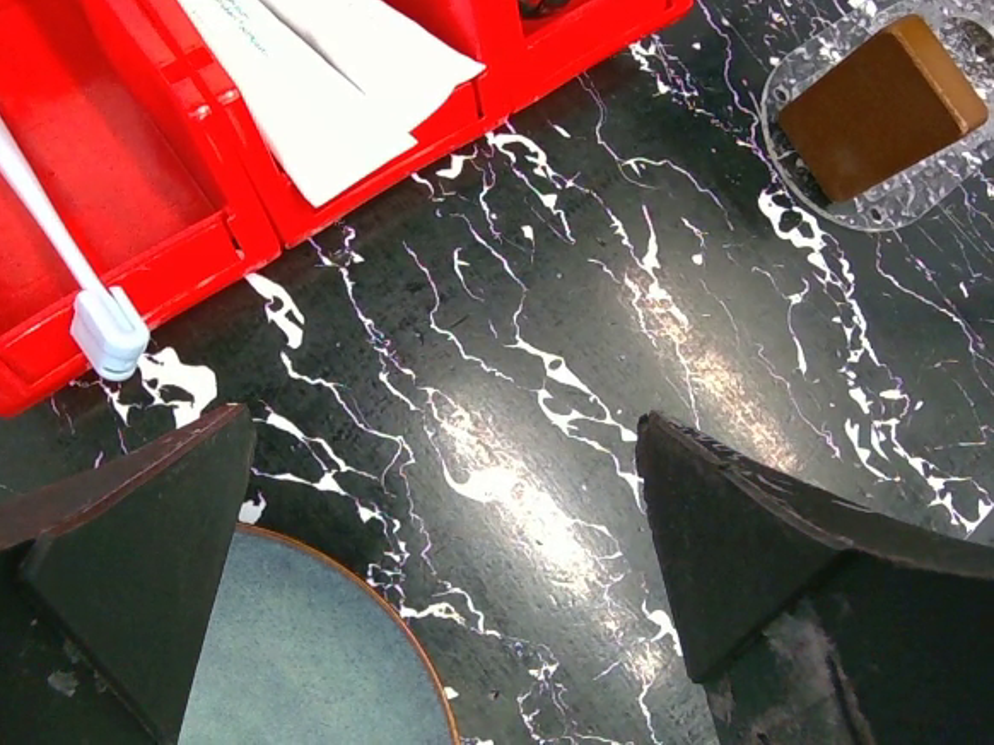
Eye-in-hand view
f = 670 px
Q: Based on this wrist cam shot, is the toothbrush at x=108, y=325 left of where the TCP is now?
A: yes
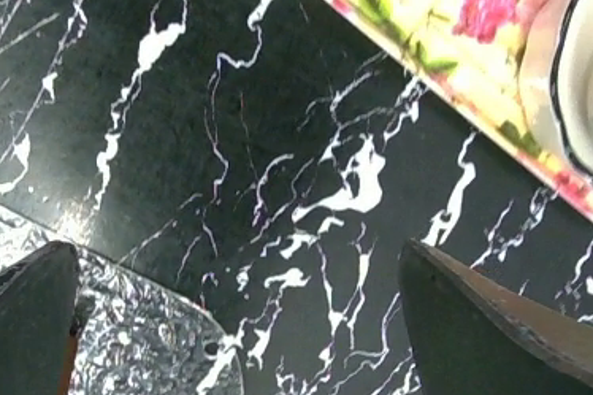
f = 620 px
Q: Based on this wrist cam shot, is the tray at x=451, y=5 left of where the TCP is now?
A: no
